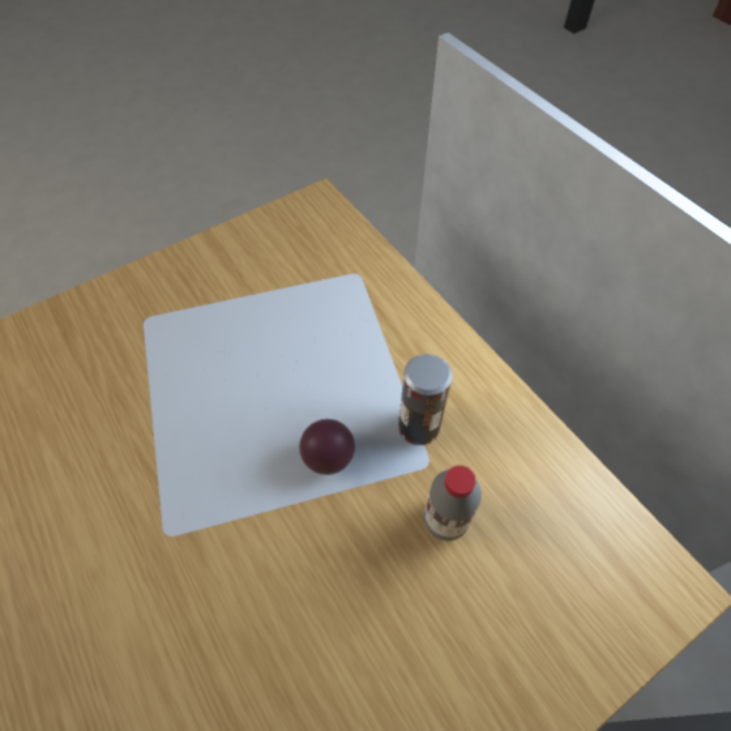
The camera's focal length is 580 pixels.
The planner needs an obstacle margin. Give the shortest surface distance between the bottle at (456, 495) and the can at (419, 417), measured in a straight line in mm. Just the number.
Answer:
67
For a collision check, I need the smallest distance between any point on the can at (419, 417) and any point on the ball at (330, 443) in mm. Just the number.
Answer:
62
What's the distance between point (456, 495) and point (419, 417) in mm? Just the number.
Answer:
114
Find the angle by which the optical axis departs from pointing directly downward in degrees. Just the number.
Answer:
33
